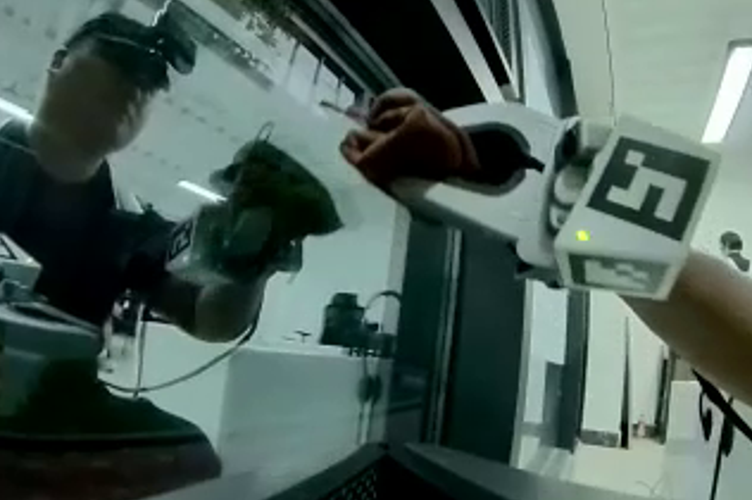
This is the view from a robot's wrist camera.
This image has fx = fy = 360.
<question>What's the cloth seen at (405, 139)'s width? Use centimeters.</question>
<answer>7.1cm.</answer>
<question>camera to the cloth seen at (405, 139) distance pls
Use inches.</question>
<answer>8.5in.</answer>
